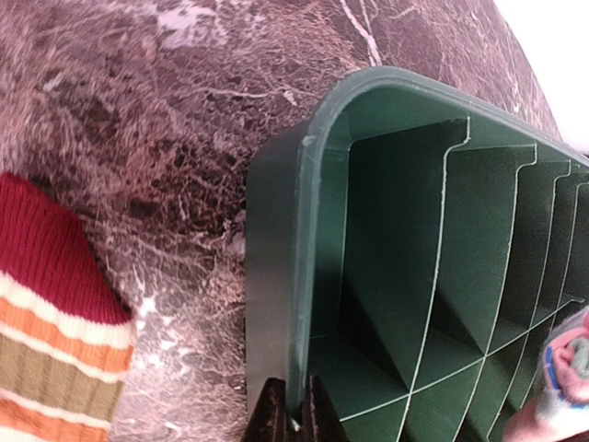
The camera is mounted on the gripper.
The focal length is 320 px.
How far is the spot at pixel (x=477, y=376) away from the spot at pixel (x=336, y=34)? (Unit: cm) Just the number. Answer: 20.9
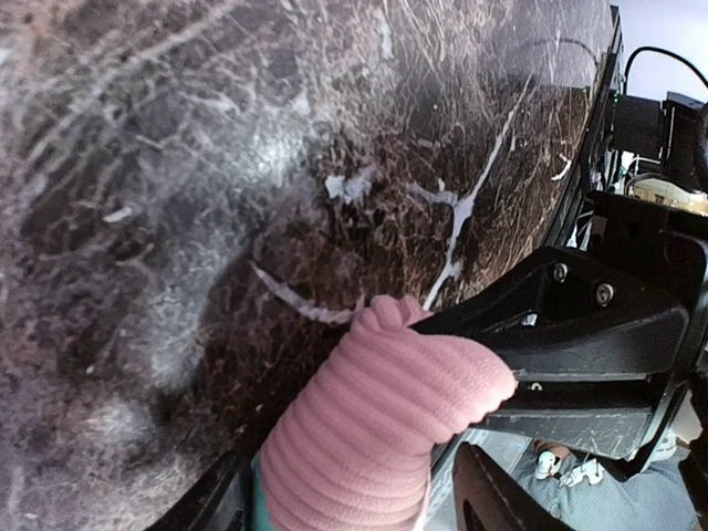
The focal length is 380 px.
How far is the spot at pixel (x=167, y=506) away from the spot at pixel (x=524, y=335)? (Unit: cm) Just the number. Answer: 11.3
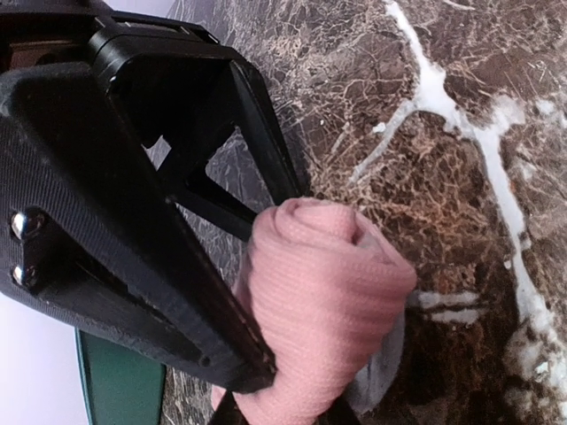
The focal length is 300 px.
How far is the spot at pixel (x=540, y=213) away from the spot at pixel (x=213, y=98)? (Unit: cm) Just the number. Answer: 11.9
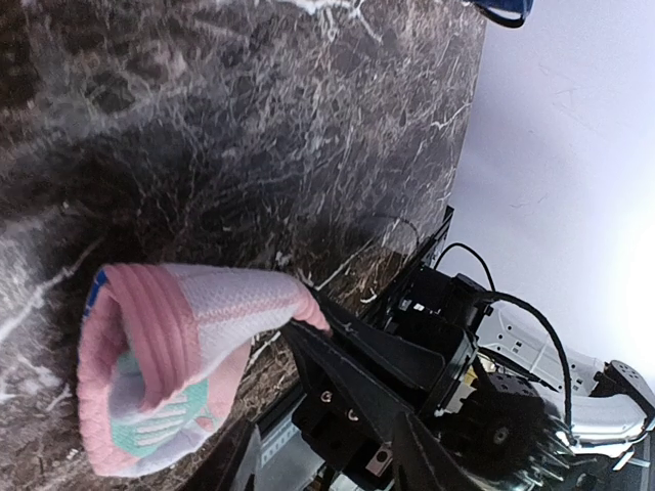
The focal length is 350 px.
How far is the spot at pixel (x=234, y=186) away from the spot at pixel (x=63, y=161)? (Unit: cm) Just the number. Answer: 8.8
